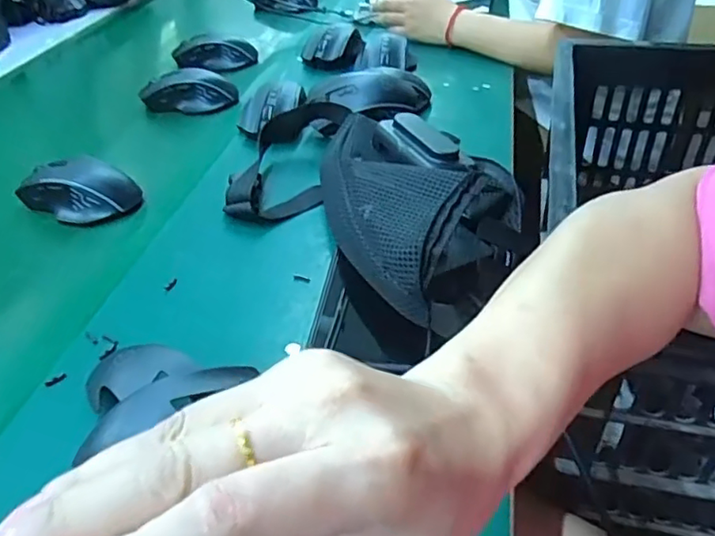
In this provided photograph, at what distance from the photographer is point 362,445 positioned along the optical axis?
14.2 centimetres

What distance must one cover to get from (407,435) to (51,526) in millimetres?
86

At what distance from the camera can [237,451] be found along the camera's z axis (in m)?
0.14

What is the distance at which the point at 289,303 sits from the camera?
1.484 feet

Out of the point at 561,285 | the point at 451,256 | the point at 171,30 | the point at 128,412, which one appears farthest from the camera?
the point at 171,30

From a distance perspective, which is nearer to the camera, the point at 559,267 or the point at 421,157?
the point at 559,267

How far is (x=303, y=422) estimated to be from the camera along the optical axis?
0.15 meters

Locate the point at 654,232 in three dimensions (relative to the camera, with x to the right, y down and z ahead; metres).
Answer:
(0.138, -0.017, 0.275)

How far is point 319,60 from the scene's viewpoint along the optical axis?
778 mm

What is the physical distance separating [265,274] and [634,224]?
283 mm

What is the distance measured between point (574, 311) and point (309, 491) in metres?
0.15

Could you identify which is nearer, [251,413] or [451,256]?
[251,413]

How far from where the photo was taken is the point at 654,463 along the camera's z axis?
1.371ft

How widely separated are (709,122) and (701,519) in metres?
0.44

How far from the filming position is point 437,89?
28.53 inches

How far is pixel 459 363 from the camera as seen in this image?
213 mm

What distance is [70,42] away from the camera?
1013 mm

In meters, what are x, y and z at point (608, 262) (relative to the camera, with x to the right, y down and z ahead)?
(0.111, -0.003, 0.263)

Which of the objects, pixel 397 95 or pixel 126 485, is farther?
pixel 397 95

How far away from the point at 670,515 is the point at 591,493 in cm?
5.7

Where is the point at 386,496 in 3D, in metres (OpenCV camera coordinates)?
(0.007, 0.053, 0.138)

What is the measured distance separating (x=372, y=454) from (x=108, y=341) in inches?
12.76

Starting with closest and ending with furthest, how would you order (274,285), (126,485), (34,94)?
(126,485)
(274,285)
(34,94)
